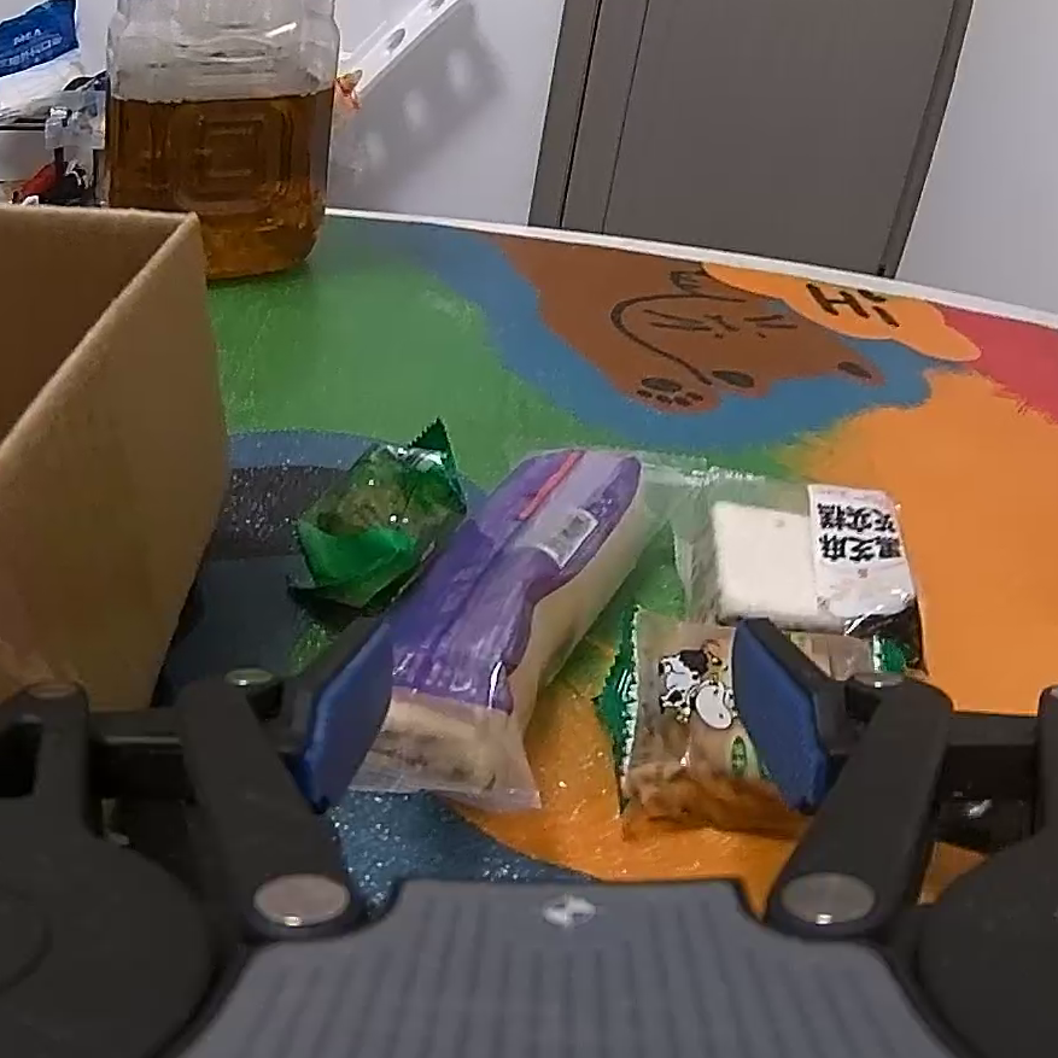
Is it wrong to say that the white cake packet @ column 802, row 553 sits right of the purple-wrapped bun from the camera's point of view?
no

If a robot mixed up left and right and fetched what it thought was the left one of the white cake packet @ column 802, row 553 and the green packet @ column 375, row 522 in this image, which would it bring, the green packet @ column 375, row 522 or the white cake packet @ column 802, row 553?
the white cake packet

